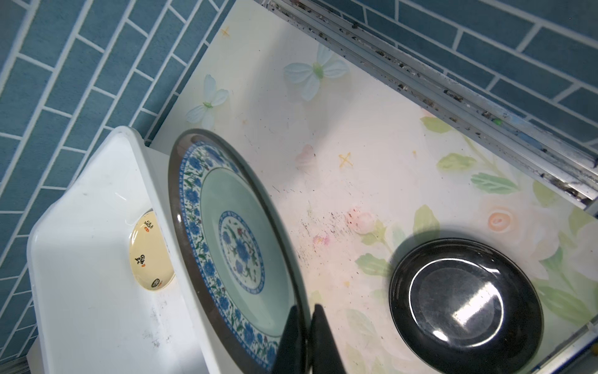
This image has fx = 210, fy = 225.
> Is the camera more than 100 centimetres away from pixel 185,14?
no
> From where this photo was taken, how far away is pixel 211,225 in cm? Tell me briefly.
The camera sees pixel 211,225 at a depth of 14.8 centimetres.
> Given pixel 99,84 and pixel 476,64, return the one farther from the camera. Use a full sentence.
Depth comparison of pixel 99,84 and pixel 476,64: the farther is pixel 99,84.
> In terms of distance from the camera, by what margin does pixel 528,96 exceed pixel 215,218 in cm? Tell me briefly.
Depth-wise, pixel 528,96 exceeds pixel 215,218 by 11.8 centimetres.
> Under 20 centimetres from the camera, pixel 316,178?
no
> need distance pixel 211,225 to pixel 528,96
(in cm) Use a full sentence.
Measured point to point, pixel 211,225 and pixel 528,96 are 38.7 centimetres apart.
